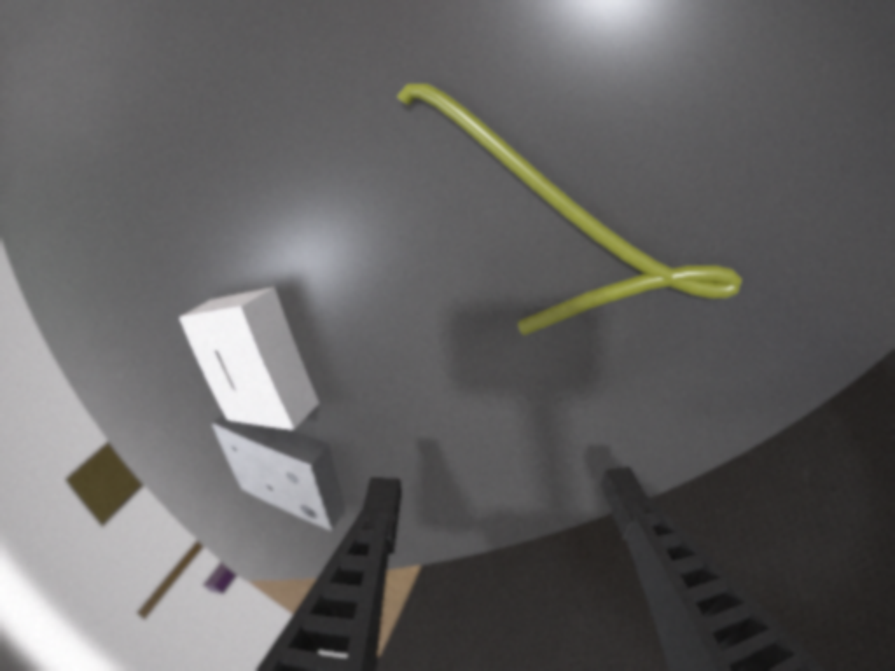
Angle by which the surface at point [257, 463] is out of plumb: 90°
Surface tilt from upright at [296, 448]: 1°
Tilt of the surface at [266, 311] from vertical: 0°
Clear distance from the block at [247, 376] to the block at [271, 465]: 0.017 m
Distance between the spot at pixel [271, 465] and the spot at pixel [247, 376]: 0.073 m
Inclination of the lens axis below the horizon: 57°
